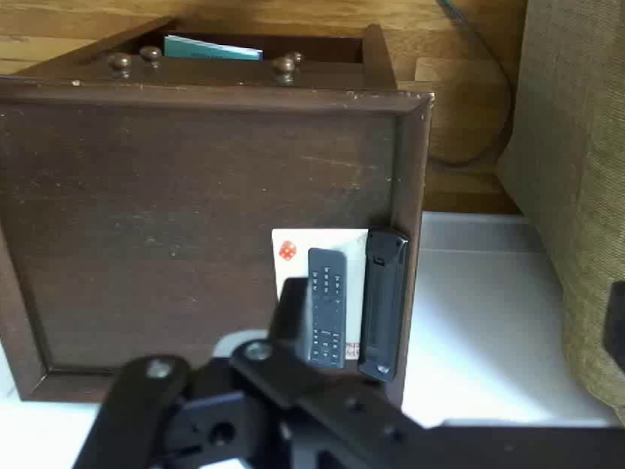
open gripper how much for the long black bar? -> 47 mm.
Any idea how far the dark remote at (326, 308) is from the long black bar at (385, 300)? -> 71 mm.
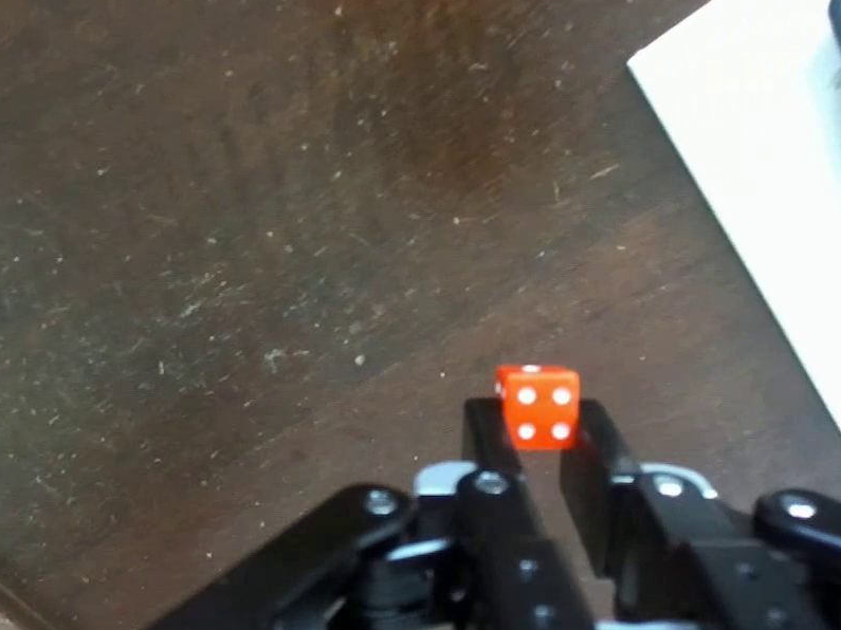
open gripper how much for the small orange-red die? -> 15 mm.
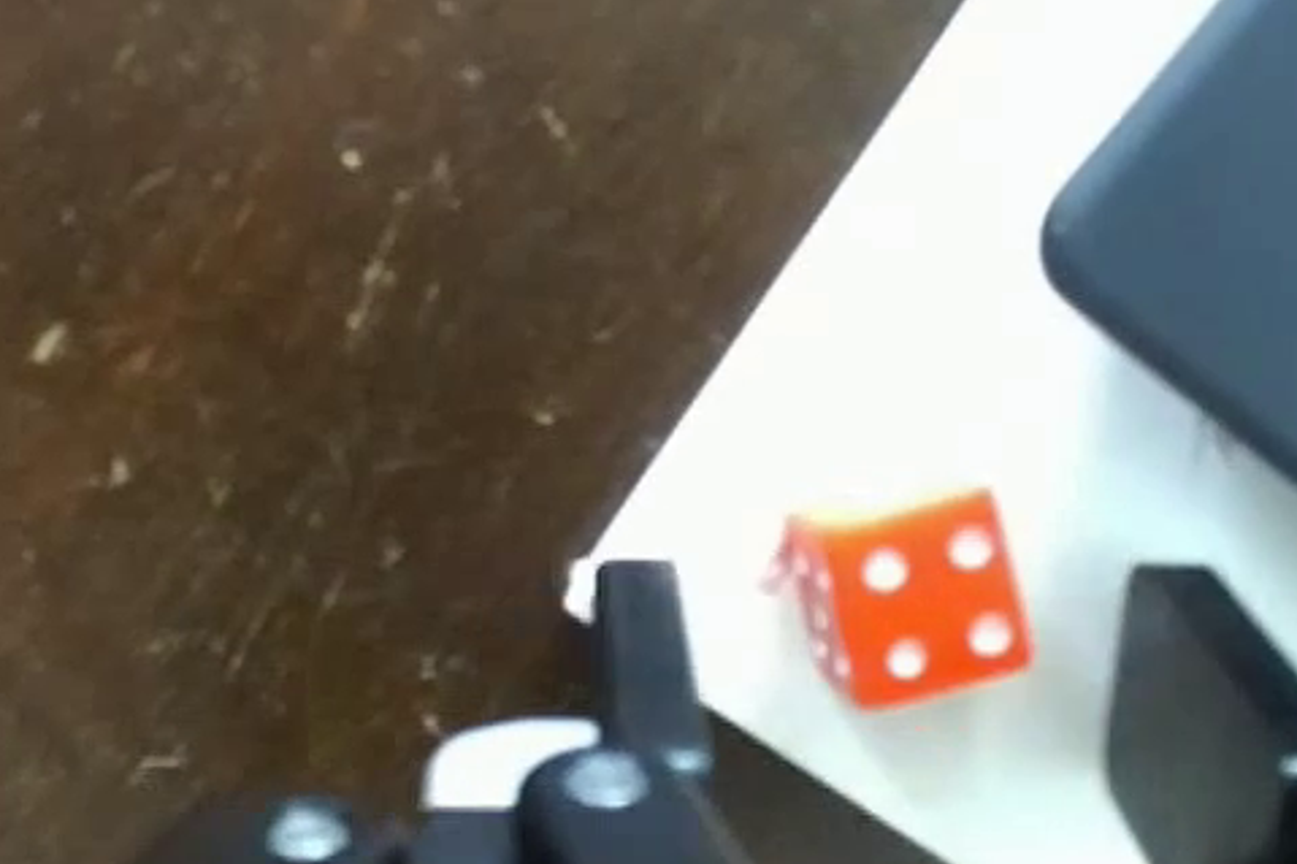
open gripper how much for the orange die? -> 18 mm.
